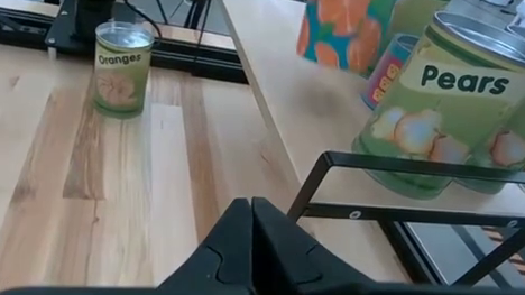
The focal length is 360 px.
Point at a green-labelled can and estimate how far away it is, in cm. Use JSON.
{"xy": [473, 71], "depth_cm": 18.5}
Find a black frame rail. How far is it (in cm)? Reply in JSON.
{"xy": [392, 217], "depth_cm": 22.7}
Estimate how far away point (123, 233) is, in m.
0.338
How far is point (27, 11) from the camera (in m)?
0.591
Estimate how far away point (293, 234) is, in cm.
7.9
